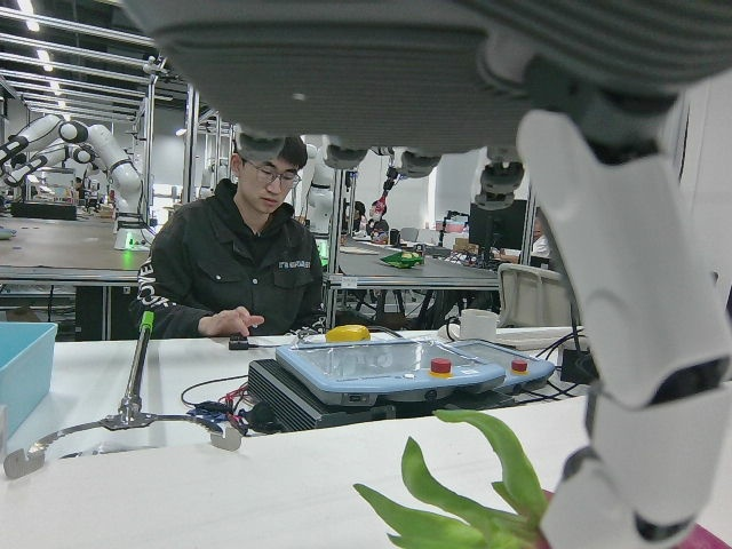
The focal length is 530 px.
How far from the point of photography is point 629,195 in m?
0.076

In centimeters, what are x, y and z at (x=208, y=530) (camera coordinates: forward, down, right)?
(38.2, 18.7, -11.5)

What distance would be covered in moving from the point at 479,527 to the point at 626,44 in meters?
0.230

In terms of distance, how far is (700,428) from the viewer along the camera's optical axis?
8.1 centimetres

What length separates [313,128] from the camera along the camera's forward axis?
0.351 feet

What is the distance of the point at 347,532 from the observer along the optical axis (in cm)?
39.4

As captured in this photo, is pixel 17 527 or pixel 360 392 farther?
pixel 360 392

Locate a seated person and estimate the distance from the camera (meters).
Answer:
(240, 263), 1.487 meters

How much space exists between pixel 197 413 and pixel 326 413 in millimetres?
235

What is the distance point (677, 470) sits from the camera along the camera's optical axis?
0.083 meters

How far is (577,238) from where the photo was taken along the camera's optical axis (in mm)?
84

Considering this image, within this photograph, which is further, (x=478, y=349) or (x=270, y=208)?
(x=270, y=208)

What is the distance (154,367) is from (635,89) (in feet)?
3.338

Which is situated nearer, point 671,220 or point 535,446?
point 671,220

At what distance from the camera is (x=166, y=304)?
1.311 meters

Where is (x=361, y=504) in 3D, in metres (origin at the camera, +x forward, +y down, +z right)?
(0.430, 0.189, -0.005)

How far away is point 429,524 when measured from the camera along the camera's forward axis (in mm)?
267

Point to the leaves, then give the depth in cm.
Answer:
(458, 502), 24.6 cm

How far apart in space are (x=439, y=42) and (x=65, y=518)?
0.433 m
